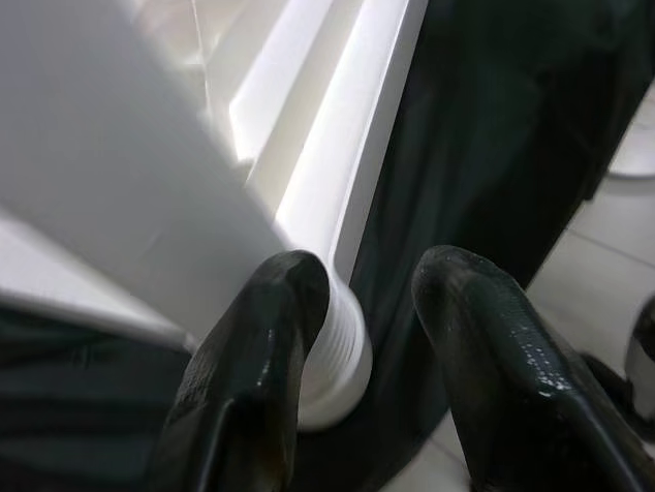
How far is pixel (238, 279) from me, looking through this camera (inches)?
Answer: Approx. 3.5 in
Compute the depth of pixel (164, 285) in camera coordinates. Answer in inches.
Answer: Approx. 3.1 in
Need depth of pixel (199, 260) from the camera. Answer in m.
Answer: Approx. 0.080 m
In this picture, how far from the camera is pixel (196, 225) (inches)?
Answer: Approx. 3.0 in
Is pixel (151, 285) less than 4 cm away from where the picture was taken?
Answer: Nope
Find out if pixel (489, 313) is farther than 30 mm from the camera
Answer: Yep
